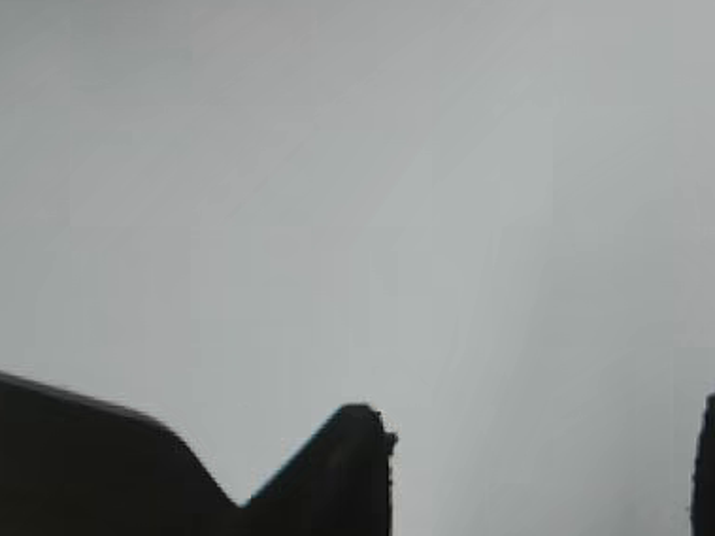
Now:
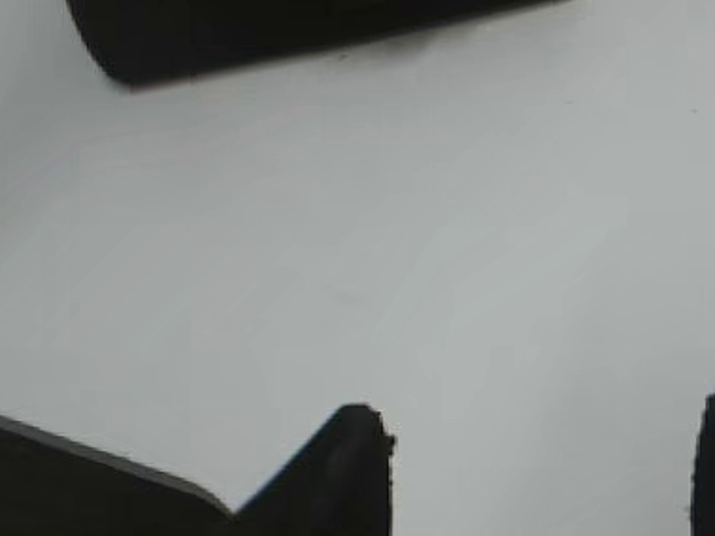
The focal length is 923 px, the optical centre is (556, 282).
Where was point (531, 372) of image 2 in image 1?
[500, 272]
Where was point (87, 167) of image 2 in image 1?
[1, 60]
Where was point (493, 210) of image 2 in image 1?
[452, 90]
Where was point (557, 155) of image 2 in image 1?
[522, 22]
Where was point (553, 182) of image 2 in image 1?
[518, 54]
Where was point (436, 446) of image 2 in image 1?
[402, 357]
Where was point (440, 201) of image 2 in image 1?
[394, 82]
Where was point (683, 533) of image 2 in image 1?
[663, 436]
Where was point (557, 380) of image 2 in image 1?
[528, 279]
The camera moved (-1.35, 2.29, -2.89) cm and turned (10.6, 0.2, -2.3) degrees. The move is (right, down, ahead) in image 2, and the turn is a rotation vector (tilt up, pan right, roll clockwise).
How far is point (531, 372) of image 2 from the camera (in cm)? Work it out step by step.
In image 1: (500, 272)
Lens distortion: small
Corrected for the turn = (500, 272) rotated by (-10.6, -0.2, 2.3) degrees = (493, 442)
Shift in y = 442 - 372 = 70 px
Pixels from centre = 442 - 282 = 160 px
Depth = (focal length · move down - pixels from centre · move ahead) / shift = (923 · 2.29 - 160 · (-2.89)) / 70 = (2113.67 - (-462.4)) / 70 = 2576.07 / 70 = 36.8 cm
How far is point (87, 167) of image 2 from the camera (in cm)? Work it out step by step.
In image 1: (1, 60)
Lens distortion: small
Corrected for the turn = (1, 60) rotated by (-10.6, -0.2, 2.3) degrees = (18, 213)
Shift in x = 18 - 87 = -69 px
Pixels from centre = 18 - 556 = -538 px
Depth = (focal length · move right - pixels from centre · move ahead) / shift = (923 · (-1.35) - (-538) · (-2.89)) / (-69) = (-1246.05 - 1554.82) / (-69) = -2800.87 / (-69) = 40.6 cm
